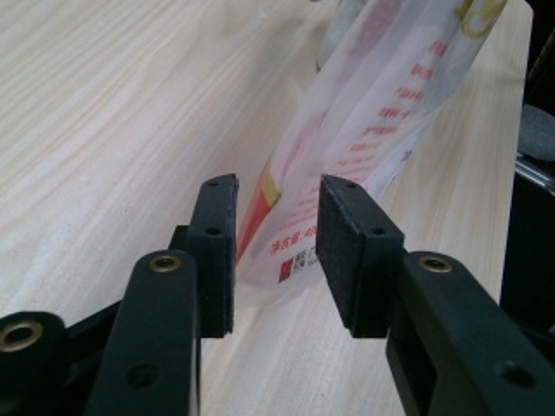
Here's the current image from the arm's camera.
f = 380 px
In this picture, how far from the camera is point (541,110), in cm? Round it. ~152 cm.
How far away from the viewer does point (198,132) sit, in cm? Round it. ~23 cm.
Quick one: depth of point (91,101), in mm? ~223 mm.
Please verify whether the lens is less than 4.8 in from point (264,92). No.
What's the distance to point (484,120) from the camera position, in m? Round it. ~0.32 m.
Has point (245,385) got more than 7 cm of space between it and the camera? Yes.
